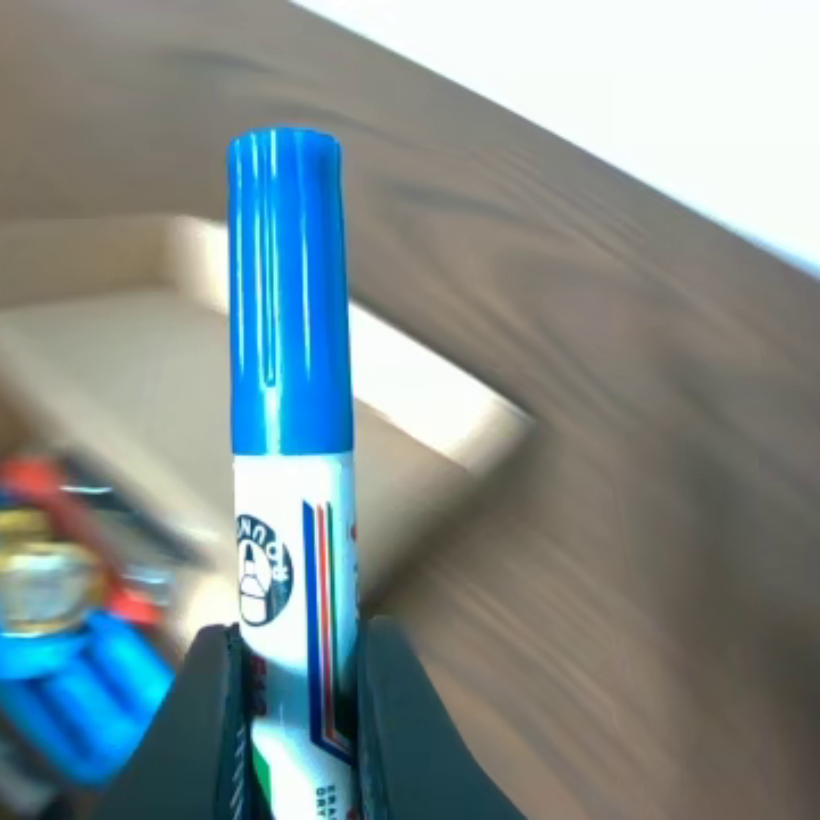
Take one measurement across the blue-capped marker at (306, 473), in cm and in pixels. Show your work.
True size ≈ 1.3 cm
Edge pixels: (236, 475), (352, 472)
Size in the image = √((352 − 236)² + (475 − 472)²) = 116 px
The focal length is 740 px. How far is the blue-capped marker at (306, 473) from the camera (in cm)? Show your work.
Distance from the camera = focal length × true size ÷ size in the image = 740 × 1.3 ÷ 116 = 8.3 cm
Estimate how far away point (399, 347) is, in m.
0.356
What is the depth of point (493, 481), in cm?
36.1
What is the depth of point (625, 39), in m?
0.402
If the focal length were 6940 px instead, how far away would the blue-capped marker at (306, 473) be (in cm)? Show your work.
Distance from the camera = focal length × true size ÷ size in the image = 6940 × 1.3 ÷ 116 = 77.8 cm
